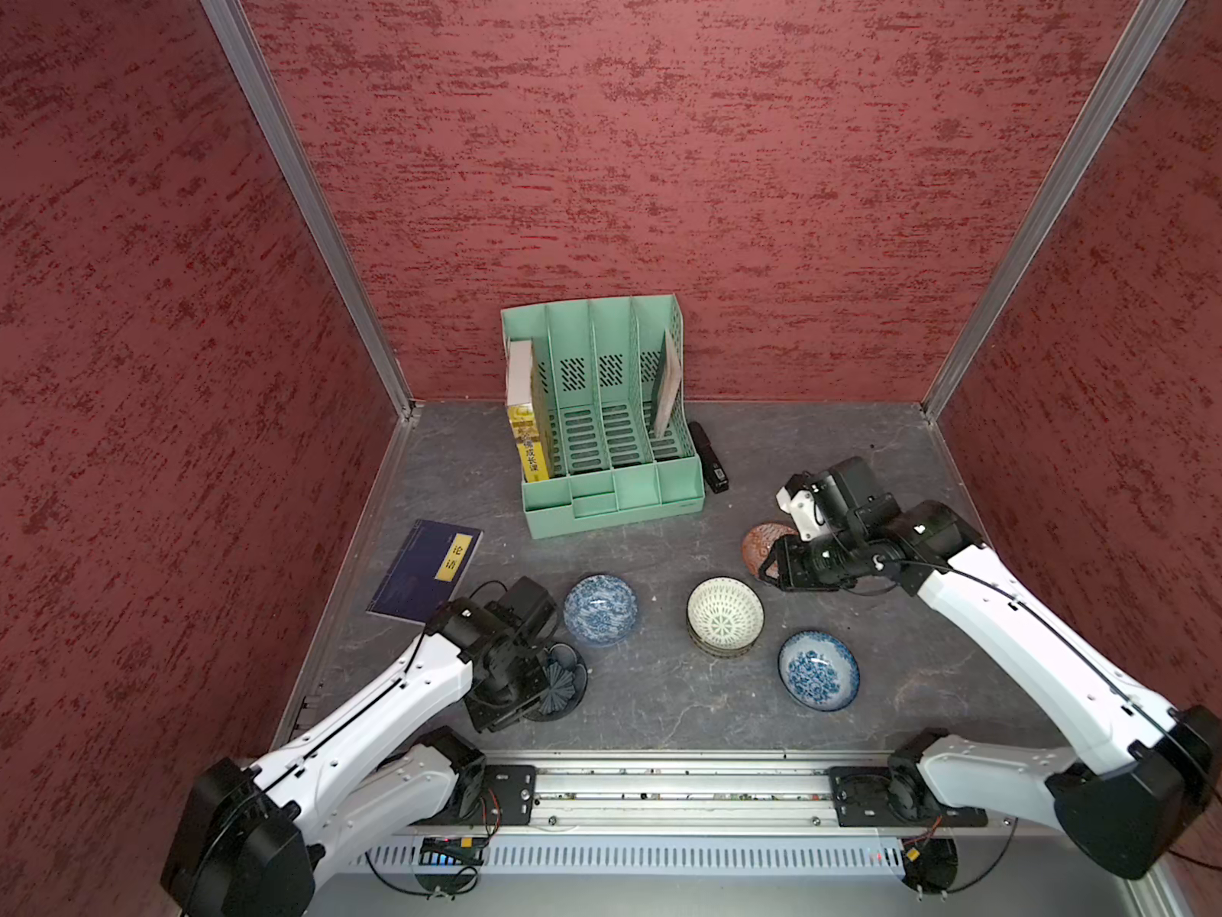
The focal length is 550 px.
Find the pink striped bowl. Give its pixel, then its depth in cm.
(741, 651), 82.1 cm
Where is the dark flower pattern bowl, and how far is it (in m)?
(564, 667), 0.844 m
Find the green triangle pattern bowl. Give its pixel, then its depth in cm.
(725, 612), 88.4 cm
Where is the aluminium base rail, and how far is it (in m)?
(573, 798), 0.768 m
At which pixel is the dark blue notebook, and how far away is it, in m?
(431, 567), 0.969 m
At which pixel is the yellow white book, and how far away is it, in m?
(519, 354), 0.933 m
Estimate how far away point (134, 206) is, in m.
0.604
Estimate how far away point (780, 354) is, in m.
1.175
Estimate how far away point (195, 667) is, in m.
0.692
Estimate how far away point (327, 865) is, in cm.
47.2
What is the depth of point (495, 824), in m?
0.730
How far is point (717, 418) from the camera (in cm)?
121.8
